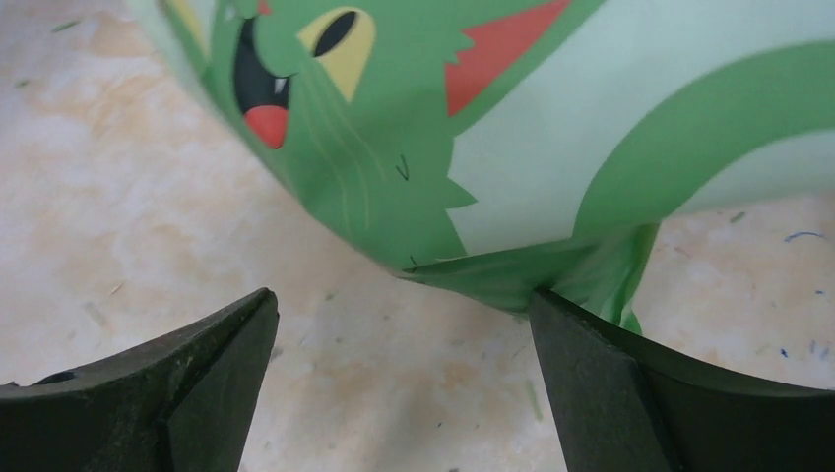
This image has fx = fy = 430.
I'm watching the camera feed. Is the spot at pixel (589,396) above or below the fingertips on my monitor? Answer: In the image, the spot at pixel (589,396) is below the fingertips.
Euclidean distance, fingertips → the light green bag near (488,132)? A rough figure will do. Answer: About 0.08 m straight-line.
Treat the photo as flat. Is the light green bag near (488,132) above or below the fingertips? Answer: The light green bag near (488,132) appears above the fingertips in the photo.
